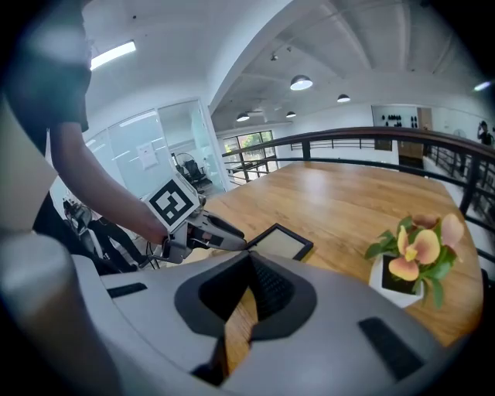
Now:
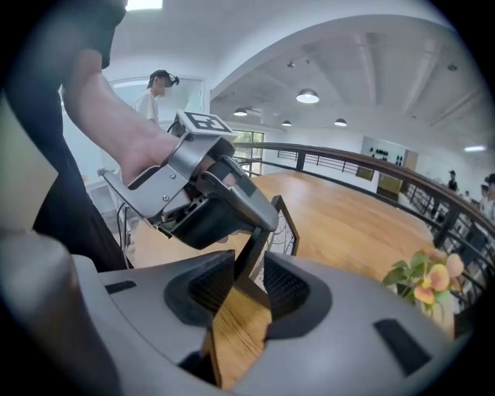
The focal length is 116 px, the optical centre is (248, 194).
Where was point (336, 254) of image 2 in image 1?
[332, 233]
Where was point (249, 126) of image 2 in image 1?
[255, 127]
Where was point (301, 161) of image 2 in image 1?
[306, 150]
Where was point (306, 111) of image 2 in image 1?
[306, 97]
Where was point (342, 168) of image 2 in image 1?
[359, 145]
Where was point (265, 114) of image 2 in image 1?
[267, 111]
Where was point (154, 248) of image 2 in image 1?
hidden
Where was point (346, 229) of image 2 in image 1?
[348, 207]
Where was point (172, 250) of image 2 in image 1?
hidden
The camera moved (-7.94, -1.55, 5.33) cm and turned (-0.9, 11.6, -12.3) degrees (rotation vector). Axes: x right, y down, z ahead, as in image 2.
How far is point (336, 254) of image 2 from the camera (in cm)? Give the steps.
Match in image 1: (332, 233)
Lens distortion: too large to triangulate
Estimated depth ≈ 21.4 cm
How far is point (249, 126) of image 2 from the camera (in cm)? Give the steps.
Match in image 1: (255, 127)
Lens distortion: too large to triangulate
Estimated depth ≈ 503.4 cm
